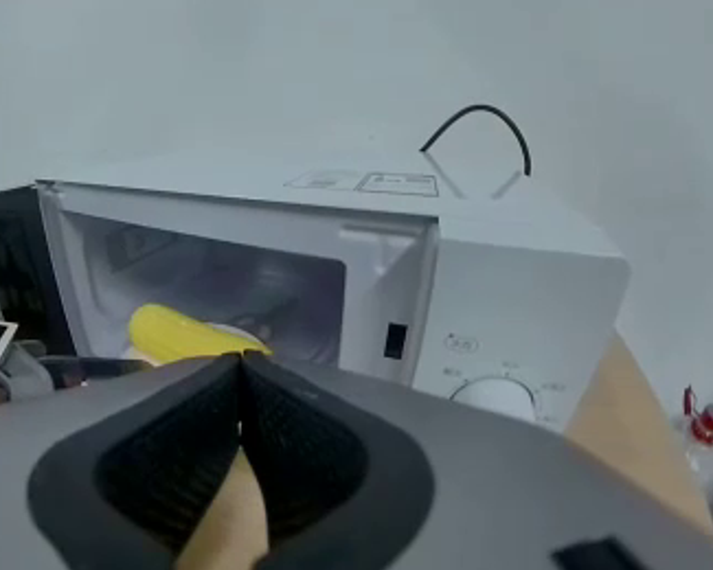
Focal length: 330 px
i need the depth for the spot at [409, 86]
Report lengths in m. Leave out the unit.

0.579

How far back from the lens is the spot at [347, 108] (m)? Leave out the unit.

0.615

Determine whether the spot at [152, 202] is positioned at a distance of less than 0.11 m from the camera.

No

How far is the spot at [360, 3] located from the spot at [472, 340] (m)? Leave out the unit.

0.667

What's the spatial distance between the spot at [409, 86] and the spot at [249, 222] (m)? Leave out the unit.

0.554

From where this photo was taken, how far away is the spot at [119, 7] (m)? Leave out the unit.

0.534

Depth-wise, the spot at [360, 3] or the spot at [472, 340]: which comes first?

spot at [472, 340]

